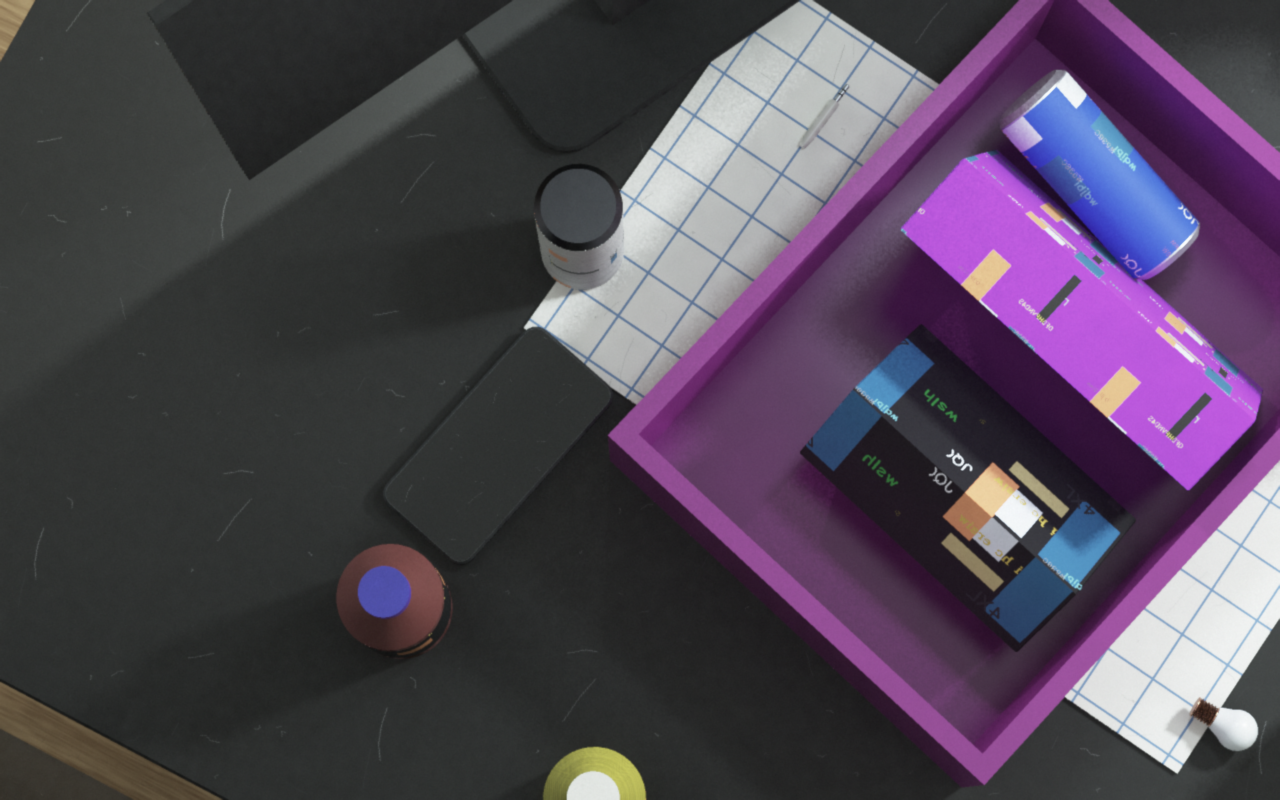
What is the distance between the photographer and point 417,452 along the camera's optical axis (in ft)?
5.95

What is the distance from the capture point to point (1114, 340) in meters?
1.67

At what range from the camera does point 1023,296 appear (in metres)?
1.68

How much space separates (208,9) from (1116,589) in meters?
0.70

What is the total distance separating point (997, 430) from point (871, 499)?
88 mm

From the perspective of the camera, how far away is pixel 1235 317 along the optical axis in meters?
1.83

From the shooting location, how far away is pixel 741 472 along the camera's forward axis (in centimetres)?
182.1

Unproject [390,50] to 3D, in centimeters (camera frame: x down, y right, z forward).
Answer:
(-20.5, -14.6, 169.1)

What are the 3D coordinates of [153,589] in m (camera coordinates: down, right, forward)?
(0.119, -0.306, 1.813)

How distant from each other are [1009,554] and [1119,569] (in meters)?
0.13

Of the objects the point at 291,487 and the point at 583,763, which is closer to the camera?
the point at 583,763

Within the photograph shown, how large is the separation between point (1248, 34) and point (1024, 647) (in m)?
0.42

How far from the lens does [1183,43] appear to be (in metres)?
1.86

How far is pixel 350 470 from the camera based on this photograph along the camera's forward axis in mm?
1824

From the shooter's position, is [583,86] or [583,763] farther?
[583,86]

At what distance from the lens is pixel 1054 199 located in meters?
1.85

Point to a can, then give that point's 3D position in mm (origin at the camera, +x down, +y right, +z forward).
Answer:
(1100,175), at (-137, 280, 1756)
